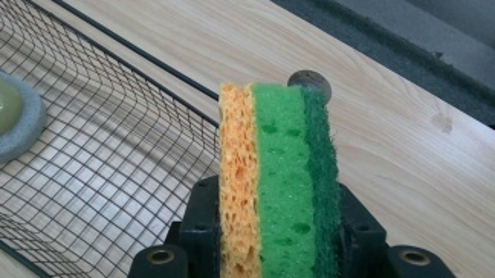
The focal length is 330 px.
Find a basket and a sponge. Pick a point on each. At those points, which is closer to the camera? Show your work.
Basket: pixel (72, 206), depth ≈ 27.9 cm
Sponge: pixel (280, 190), depth ≈ 7.7 cm
Compare the depths: 7.7 < 27.9
Closer: sponge
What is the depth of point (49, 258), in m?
0.26
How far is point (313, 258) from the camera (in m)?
0.07
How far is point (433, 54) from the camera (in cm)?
123.3
